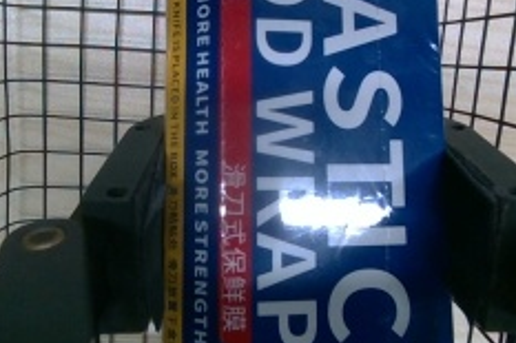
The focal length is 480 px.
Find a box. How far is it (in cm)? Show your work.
Position in the image: (308, 299)
Edges: (167, 119), (439, 119)
Size in pixels = 439 - 167 = 272 px
Real size ≈ 4.3 cm
Distance from the camera = focal length × real size / size in pixels = 480 × 4.3 / 272 = 7.6 cm
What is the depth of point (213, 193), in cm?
7.3
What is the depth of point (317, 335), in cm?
7.1
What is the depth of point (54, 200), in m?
0.178
